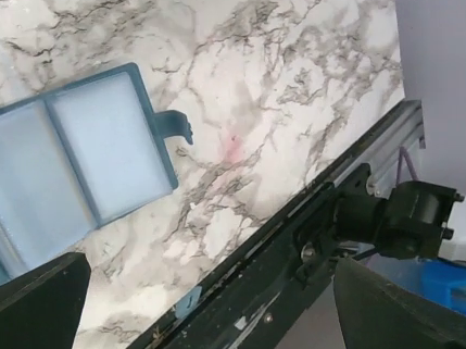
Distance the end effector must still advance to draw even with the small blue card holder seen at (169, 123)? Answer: Roughly 189 millimetres.
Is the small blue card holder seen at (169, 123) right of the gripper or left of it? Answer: I'm going with left.
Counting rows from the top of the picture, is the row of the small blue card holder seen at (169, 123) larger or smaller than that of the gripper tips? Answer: The row number is smaller for the small blue card holder seen at (169, 123).
